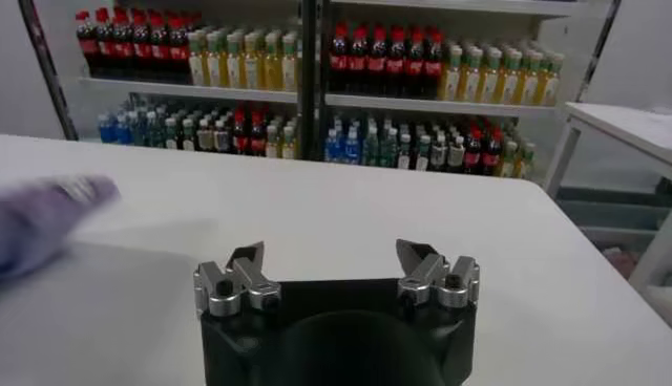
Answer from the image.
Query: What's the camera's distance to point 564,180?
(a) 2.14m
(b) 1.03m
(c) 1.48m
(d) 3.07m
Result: (a) 2.14m
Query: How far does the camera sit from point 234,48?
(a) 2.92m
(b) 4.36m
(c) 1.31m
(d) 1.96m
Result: (c) 1.31m
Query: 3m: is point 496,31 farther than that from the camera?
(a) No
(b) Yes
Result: (a) No
